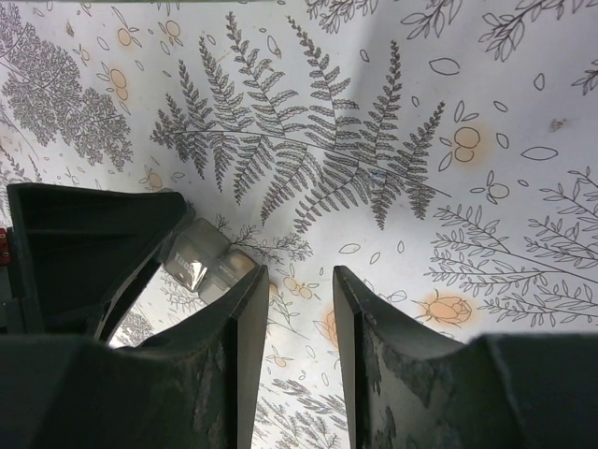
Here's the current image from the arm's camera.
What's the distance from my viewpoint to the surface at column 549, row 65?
11.5 centimeters
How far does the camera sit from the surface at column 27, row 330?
12.9 centimeters
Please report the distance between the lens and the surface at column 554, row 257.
14.2 centimeters
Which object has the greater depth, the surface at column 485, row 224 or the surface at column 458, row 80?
The surface at column 485, row 224
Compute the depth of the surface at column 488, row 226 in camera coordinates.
14.8 centimeters
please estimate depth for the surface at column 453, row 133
13.7 centimeters
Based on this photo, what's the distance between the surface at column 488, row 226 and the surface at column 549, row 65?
6.1 centimeters
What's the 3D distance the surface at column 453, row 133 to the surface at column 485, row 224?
4.0 centimeters
